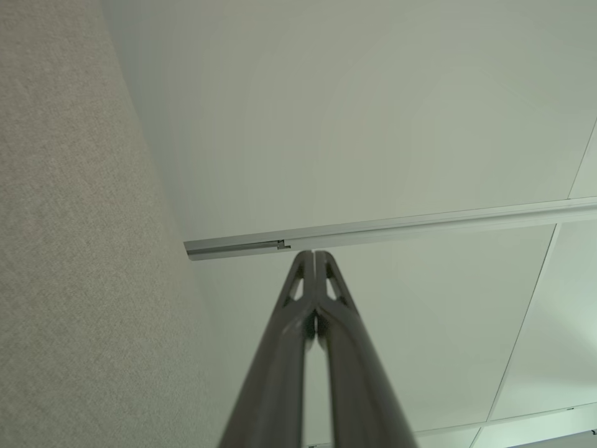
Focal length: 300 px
> Depth estimate for the point at (64, 220), please. Measure in cm. Round it. Use a full sentence.
Looking through the camera, the point at (64, 220) is about 22 cm away.
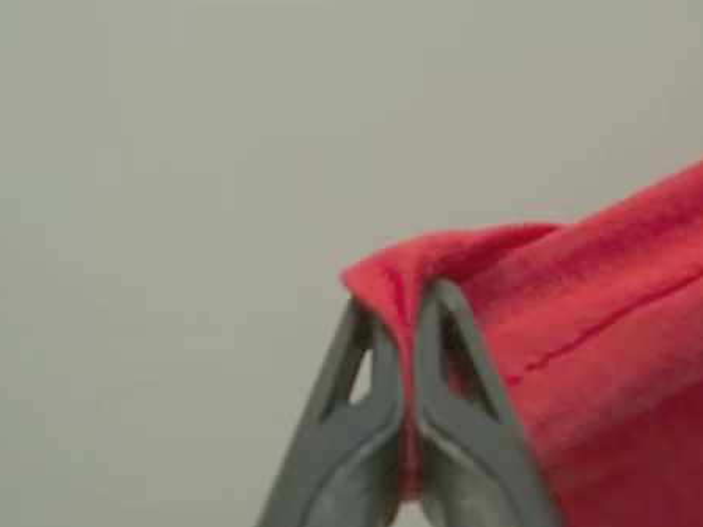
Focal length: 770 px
> Depth estimate for the point at (180, 73), please. Measure in cm. Round it. Use a full sentence.
Looking through the camera, the point at (180, 73) is about 41 cm away.
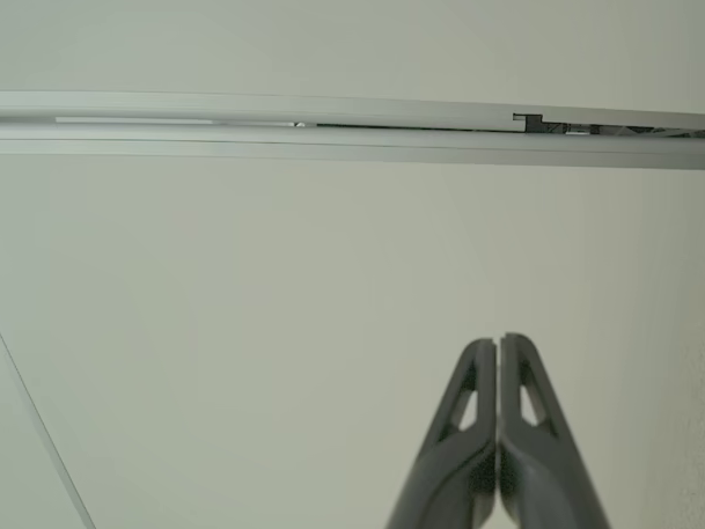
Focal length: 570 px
> Depth estimate for the point at (117, 310), please. Measure in cm. Round it. Use a full sentence.
Looking through the camera, the point at (117, 310) is about 82 cm away.
